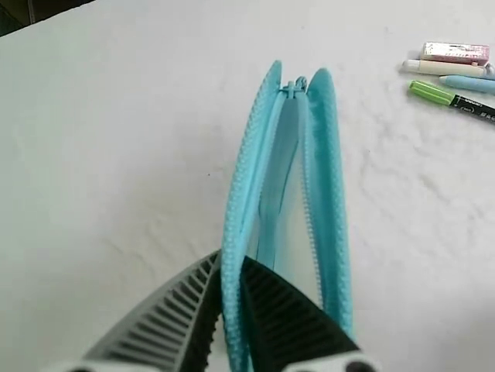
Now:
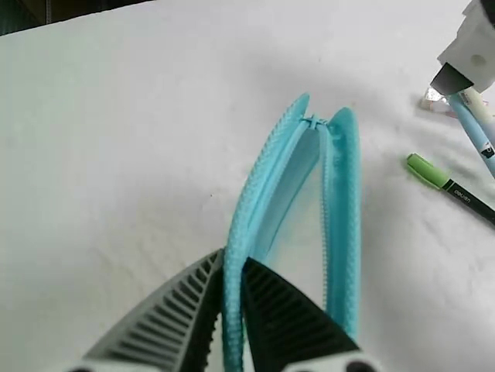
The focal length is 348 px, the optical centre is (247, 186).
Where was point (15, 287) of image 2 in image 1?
[33, 284]
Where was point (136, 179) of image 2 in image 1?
[135, 168]
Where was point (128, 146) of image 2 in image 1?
[123, 136]
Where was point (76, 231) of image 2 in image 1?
[84, 224]
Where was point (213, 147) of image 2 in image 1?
[206, 128]
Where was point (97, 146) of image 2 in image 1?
[93, 139]
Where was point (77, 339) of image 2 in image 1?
[98, 325]
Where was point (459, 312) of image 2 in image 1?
[462, 261]
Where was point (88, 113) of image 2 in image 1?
[80, 108]
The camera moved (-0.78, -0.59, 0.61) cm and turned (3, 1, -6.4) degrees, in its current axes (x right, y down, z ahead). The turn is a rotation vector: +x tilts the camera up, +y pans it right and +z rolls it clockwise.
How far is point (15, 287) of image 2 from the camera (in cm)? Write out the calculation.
In image 1: (33, 284)
Lens distortion: small
With the camera's turn undone = (33, 284) rotated by (-3, -1, 6.4) degrees = (10, 280)
Parallax in y = 280 - 287 = -7 px, too small to triangulate
Estimated depth ≈ 32.5 cm
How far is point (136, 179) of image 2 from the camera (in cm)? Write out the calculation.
In image 1: (135, 168)
Lens distortion: small
With the camera's turn undone = (135, 168) rotated by (-3, -1, 6.4) degrees = (130, 173)
Parallax in x = 130 - 136 = -6 px, too small to triangulate
Estimated depth ≈ 35.8 cm
